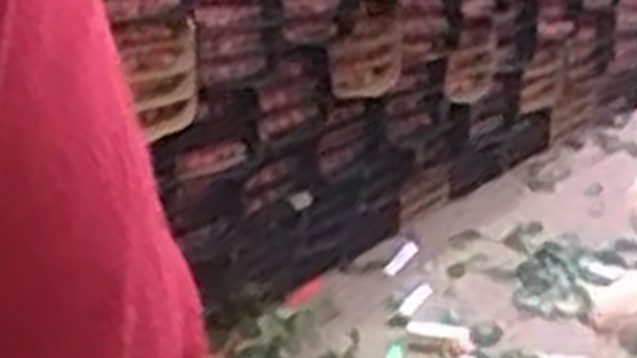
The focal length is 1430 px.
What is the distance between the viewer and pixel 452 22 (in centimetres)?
275.9

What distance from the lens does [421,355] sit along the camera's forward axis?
2502mm

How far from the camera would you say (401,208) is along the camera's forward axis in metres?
2.98

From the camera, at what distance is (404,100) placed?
9.693 ft

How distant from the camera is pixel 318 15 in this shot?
2291mm

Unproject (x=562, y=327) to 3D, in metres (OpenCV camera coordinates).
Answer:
(0.471, 0.287, 2.732)

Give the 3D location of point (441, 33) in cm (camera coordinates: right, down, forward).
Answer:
(24.1, -28.5, 278.6)

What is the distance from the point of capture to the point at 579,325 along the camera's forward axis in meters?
2.70

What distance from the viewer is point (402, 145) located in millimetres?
2987

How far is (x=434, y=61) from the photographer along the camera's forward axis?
2892mm

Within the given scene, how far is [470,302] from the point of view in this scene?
9.570ft
